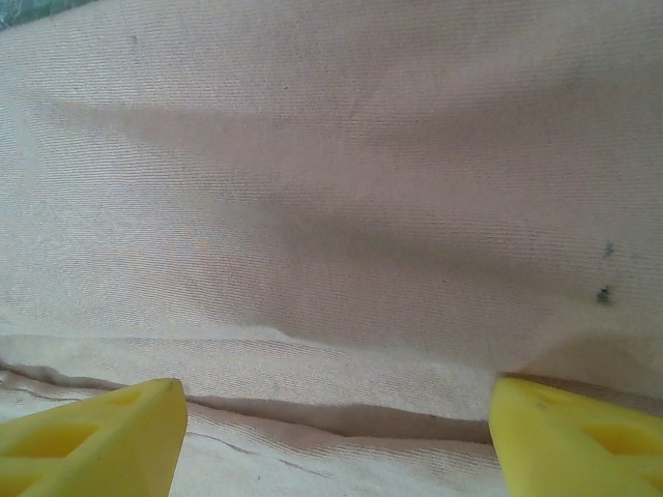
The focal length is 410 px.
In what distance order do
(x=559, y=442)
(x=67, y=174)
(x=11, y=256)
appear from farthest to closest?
(x=11, y=256), (x=67, y=174), (x=559, y=442)

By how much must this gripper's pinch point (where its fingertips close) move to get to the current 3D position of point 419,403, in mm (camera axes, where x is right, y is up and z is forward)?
(22, -8, 17)

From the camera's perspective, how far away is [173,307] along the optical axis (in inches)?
4.91

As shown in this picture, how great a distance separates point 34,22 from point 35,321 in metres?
0.11

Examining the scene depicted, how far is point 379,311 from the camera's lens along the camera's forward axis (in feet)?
0.34

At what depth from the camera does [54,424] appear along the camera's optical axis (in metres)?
0.07

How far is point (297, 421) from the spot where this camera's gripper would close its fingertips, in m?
0.04

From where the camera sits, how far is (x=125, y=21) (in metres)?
0.11

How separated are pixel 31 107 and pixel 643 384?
7.37 inches

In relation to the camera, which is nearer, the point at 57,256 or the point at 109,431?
the point at 109,431

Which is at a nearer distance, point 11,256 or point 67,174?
point 67,174

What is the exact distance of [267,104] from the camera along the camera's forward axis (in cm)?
10.1

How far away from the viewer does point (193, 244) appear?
0.12 metres

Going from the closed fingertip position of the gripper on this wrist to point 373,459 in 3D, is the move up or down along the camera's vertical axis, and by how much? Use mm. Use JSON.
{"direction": "down", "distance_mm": 26}

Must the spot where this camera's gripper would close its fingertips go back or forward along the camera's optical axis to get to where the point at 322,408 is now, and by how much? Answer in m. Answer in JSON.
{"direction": "forward", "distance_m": 0.031}

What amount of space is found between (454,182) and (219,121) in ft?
0.21

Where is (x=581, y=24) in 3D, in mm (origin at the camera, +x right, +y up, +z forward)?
(44, 40, 72)

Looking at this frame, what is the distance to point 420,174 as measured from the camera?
0.09 m

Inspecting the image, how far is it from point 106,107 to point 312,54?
7.1cm

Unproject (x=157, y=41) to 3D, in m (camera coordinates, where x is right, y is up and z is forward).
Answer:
(-0.047, 0.054, 0.107)

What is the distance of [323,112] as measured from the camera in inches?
3.78

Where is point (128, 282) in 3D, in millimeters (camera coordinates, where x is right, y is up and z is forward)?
(-67, -12, 130)

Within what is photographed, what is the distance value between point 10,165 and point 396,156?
139mm

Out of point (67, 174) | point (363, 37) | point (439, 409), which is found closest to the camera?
point (363, 37)

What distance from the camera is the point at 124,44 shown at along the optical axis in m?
0.11

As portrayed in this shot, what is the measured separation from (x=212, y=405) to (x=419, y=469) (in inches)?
2.91
